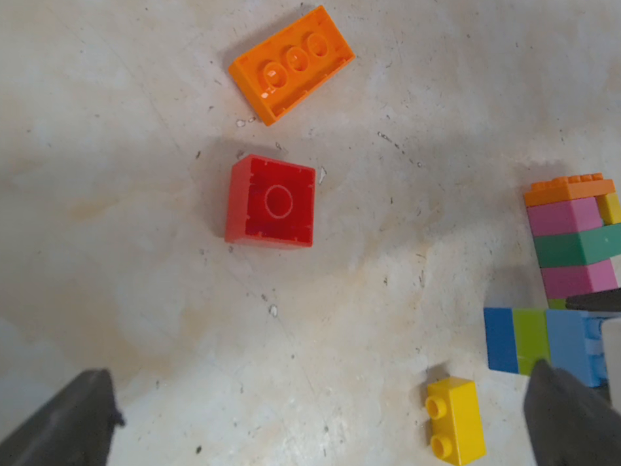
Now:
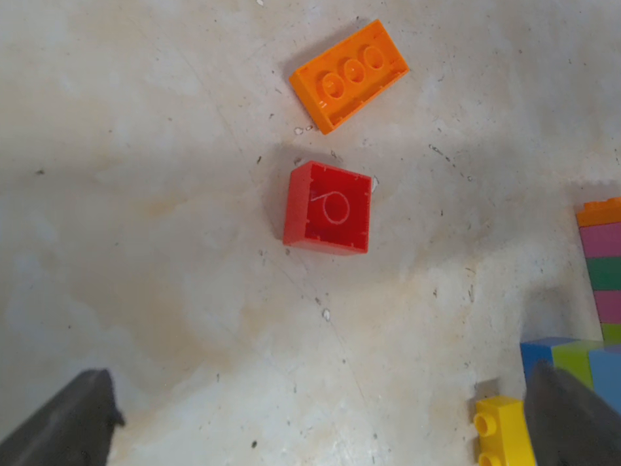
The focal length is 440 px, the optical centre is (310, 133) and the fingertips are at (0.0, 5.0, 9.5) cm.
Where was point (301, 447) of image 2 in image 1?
[250, 447]
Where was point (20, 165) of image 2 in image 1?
out of view
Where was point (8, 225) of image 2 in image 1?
out of view
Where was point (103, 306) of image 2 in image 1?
[25, 320]
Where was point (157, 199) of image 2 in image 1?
[84, 202]
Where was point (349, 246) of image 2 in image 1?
[292, 240]
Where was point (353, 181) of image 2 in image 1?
[296, 174]
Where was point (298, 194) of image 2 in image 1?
[239, 190]
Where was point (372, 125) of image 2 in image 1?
[318, 115]
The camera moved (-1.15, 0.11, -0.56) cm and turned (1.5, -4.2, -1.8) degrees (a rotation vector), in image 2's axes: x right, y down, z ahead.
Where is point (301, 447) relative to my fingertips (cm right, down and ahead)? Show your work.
In image 1: (250, 447)
Lens distortion: small
With the camera's turn undone = (250, 447) rotated by (-1.5, 4.2, 1.8) degrees = (272, 460)
Shift in x = 272 - 301 = -29 px
Pixels from centre = 272 - 310 = -38 px
Depth = (focal length * move right - pixels from centre * move ahead) / shift = (440 * (-1.15) - (-38) * (-0.56)) / (-29) = (-506 - 21.28) / (-29) = -527.28 / (-29) = 18.2 cm
Right of the camera: about -0.4 cm
Down from the camera: about 12.1 cm
From the fingertips = (right, down, depth) - fingertips = (-0.4, 12.1, 18.2) - (0.0, 5.0, 9.5) = (-0.4, 7.1, 8.7) cm
Would closing now pinch that exact spot? no
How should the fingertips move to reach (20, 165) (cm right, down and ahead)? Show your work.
In image 1: out of view, so can't triangulate
Depth: about 15.2 cm
Right of the camera = (x - centre x) * depth / focal length = (20 - 310) * 15.2 / 440 = -10.0 cm
Down from the camera = (y - centre y) * depth / focal length = (165 - 133) * 15.2 / 440 = 1.1 cm
From the fingertips = (right, down, depth) - fingertips = (-10.0, 1.1, 15.2) - (0.0, 5.0, 9.5) = (-10.0, -3.9, 5.7) cm
Would closing now pinch that exact spot? no
